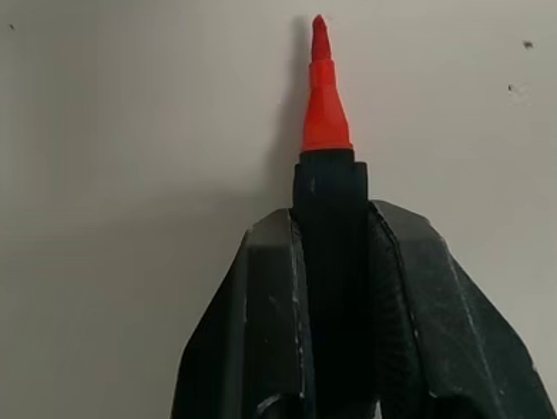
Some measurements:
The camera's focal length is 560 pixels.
- From this vantage point, how far off is the red marker @ (322, 111)? (in cm)
- 10.1 cm
- Compute the depth of the spot at (258, 247) in camera coordinates. (in cm)
- 7.9 cm
- Which is closer to where the photo was taken from, the spot at (288, 235) or the spot at (520, 30)?
- The spot at (288, 235)
- How far apart are the spot at (520, 30) and the red marker @ (322, 111) in real space, point to point? (in cm)
- 4.6 cm
- Distance between the spot at (258, 247) and the spot at (482, 372) please
(in cm)
- 3.2 cm
- How far does the camera sit from the spot at (433, 324)? (in cm)
- 6.6 cm
- How far is the spot at (338, 16) from where the picture was taken? (in cm)
- 11.0 cm
- How far off is the spot at (403, 24) from whoever took this picture? (in cm)
- 11.0 cm
